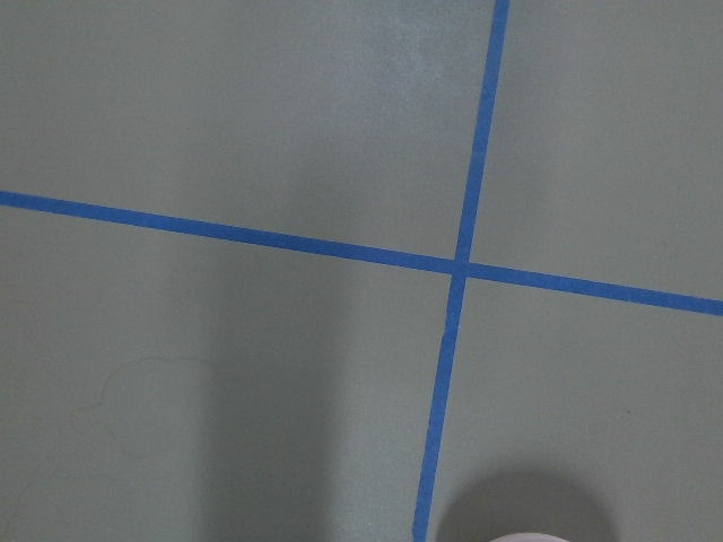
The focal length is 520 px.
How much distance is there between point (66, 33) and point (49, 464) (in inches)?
11.81

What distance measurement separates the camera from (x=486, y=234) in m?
0.355

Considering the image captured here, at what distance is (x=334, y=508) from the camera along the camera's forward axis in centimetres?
35.3

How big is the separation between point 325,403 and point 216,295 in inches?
4.15

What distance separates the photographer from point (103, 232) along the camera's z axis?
0.359m

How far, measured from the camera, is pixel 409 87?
1.176 ft

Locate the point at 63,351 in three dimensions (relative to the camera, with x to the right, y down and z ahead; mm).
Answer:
(-205, 57, 359)

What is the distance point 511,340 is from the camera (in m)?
0.354

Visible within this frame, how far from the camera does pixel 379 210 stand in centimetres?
35.7

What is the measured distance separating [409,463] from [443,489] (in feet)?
0.094

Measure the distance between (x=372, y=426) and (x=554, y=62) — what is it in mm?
278

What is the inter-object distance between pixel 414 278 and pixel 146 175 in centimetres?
19.8

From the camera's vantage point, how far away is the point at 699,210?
0.353 meters

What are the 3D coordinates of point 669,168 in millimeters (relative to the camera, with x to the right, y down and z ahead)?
(210, -68, 354)

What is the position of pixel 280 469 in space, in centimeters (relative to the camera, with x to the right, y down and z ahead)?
(-5.5, 13.6, 35.4)

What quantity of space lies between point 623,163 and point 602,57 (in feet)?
0.244

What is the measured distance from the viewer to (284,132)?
0.359 meters

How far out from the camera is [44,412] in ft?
1.175
